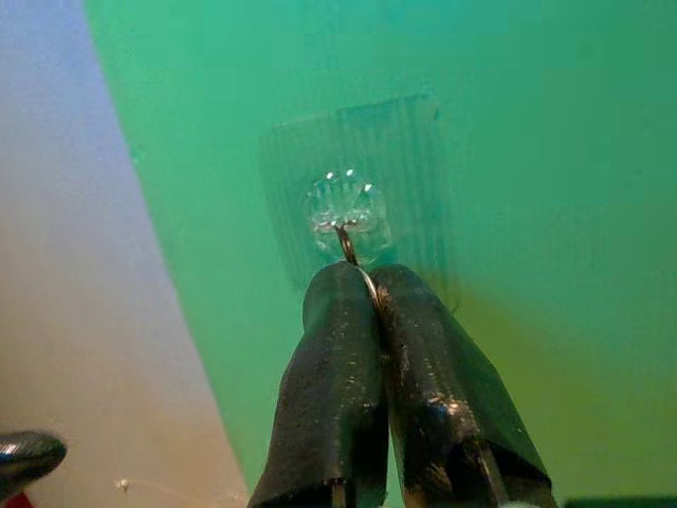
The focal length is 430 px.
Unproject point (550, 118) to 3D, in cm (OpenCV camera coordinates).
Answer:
(3.9, -2.4, 7.8)

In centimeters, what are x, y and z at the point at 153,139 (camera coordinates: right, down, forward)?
(-6.0, -3.6, 13.8)

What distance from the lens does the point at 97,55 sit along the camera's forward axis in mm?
142

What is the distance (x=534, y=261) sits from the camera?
90 millimetres

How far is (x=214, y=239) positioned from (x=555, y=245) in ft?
0.335

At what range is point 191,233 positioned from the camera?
0.148 metres

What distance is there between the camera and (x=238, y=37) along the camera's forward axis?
4.16 inches

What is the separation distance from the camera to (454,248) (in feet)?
0.318

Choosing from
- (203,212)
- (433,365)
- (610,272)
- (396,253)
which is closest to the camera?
(433,365)

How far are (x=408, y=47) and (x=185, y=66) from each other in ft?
0.217

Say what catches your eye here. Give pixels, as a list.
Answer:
- clear adhesive hook [345,207]

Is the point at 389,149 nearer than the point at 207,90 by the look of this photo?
Yes

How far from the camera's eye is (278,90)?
10.5cm

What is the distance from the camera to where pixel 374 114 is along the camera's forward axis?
0.095 meters

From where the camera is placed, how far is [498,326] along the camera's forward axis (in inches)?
3.90

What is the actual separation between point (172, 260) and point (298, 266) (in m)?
0.063

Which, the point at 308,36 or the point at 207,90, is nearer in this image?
the point at 308,36

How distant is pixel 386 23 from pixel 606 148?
0.157 ft
